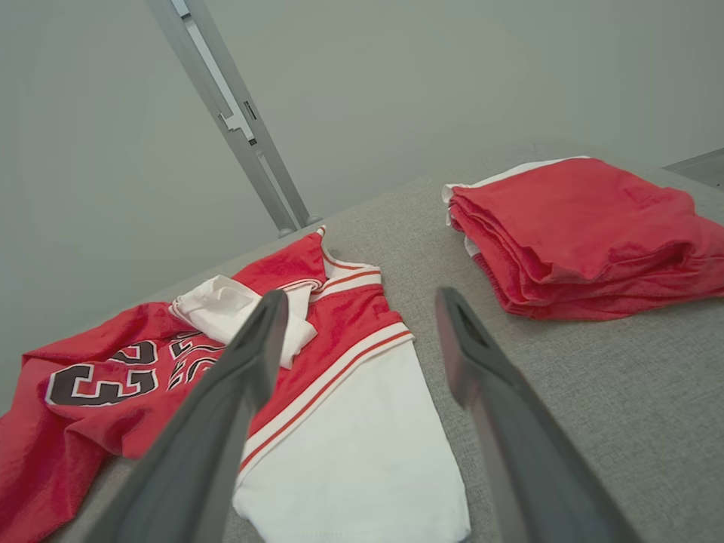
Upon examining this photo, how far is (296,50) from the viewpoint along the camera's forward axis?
2.111 feet

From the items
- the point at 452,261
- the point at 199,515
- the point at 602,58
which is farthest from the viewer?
the point at 602,58

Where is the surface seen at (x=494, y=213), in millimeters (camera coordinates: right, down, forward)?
(94, -42, 270)

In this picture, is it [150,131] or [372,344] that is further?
[150,131]

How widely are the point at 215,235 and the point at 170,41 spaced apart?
36.7 centimetres

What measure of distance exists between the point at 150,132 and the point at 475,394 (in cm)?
77.2

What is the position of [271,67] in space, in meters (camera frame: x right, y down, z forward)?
(-0.161, -0.364, 0.653)

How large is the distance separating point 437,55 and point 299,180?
35.2 cm

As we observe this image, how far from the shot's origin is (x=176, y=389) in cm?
27.2

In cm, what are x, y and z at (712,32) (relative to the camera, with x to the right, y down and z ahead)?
(65.5, -44.8, 67.6)

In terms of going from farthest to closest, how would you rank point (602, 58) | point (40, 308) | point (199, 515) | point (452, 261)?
point (40, 308), point (602, 58), point (452, 261), point (199, 515)

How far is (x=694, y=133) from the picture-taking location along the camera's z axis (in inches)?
31.36

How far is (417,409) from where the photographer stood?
0.231 metres

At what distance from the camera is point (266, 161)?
2.447ft

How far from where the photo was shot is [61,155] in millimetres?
653

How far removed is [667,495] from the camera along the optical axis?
170 mm

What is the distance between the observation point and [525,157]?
1.477ft

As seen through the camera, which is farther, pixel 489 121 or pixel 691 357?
pixel 489 121

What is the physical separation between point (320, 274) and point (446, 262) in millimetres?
115

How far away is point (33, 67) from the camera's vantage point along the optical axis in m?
0.575

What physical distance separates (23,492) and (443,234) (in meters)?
0.388

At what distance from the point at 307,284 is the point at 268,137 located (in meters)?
0.499

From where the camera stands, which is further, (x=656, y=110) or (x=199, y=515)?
(x=656, y=110)
